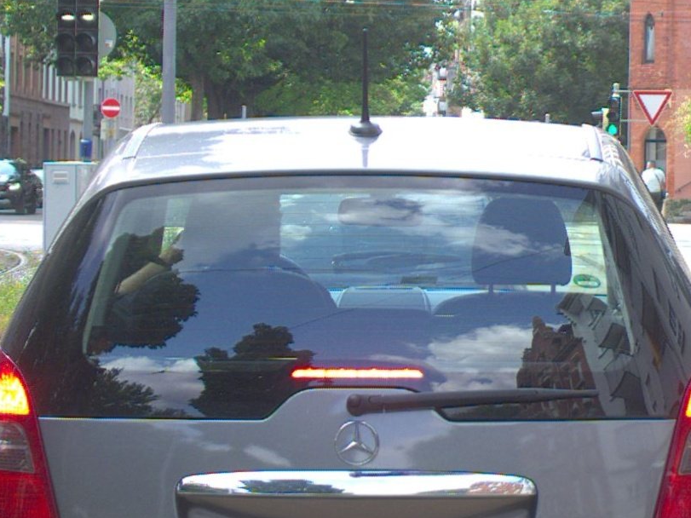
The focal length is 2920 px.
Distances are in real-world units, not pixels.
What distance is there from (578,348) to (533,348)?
12 centimetres

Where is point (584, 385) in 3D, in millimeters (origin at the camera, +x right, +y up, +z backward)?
(496, -262, -6068)

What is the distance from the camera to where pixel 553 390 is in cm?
573

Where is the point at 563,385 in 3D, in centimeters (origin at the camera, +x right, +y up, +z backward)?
(45, -26, -602)

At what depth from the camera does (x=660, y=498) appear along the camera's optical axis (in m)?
5.58

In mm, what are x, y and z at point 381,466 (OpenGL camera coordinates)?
(68, -389, -5527)

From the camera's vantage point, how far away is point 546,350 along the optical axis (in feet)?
19.3

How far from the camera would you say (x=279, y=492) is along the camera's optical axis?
5504 millimetres

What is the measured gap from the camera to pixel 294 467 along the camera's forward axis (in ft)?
18.3

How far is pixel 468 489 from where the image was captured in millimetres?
5572

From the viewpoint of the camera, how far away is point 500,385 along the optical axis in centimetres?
602

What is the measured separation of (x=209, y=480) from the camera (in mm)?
5582

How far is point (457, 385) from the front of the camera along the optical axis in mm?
6002

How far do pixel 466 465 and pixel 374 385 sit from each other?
15.9 inches
